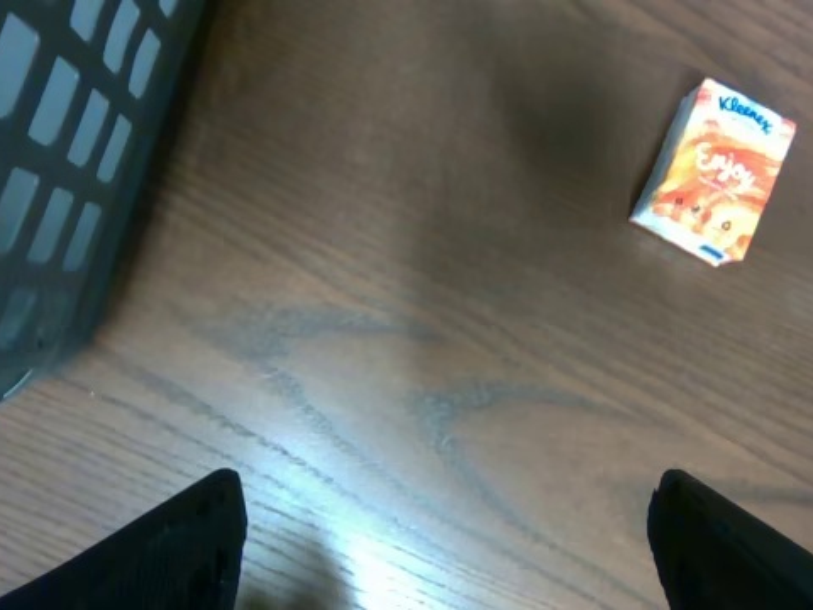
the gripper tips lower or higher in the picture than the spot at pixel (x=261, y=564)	Higher
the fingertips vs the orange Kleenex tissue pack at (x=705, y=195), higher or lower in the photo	Lower
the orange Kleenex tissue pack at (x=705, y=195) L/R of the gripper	Right
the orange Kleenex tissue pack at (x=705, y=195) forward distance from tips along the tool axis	17.6cm
